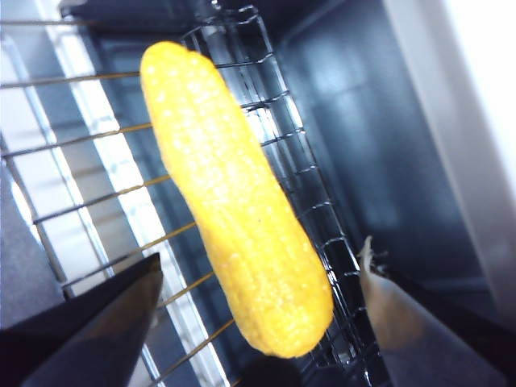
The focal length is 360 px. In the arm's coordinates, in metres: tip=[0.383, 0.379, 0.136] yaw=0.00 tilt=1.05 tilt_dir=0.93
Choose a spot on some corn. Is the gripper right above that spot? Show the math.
Corn: pixel (234, 209)
Going straight down, the gripper lands at: (264, 262)
Offset right in the image ≈ -0.011 m
Offset up in the image ≈ 0.019 m
Image right, in the arm's axes = (cos(yaw), sin(yaw)) = (cos(0.00), sin(0.00)) = (1.000, 0.000)
Image up, in the arm's axes = (-sin(yaw), cos(yaw)) = (0.000, 1.000)
Move = offset right × image right + offset up × image up = -0.011 × (1.000, 0.000) + 0.019 × (0.000, 1.000) = (-0.011, 0.019) m
Goal = tip + move = (0.383, 0.379) + (-0.011, 0.019) = (0.372, 0.398) m
Length of the move = √((-0.011)² + 0.019²) = 0.022 m
Lined up (within 0.02 m)? 0.022 ≥ 0.02, so no
